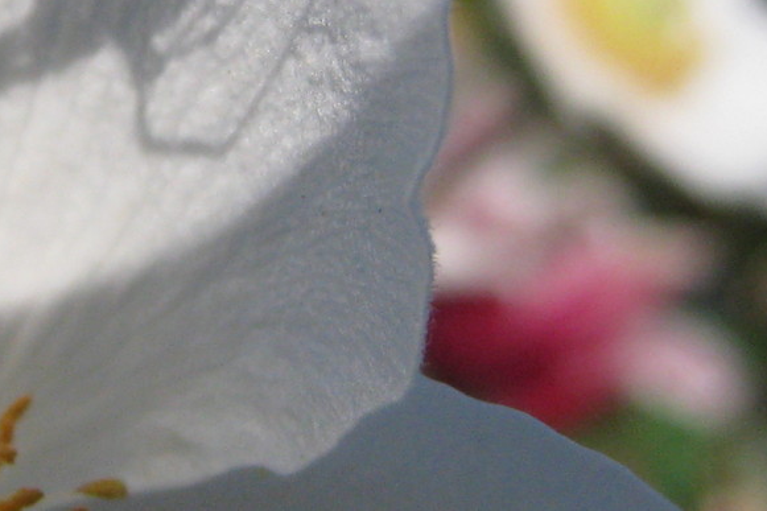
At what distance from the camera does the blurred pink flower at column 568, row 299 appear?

239 mm

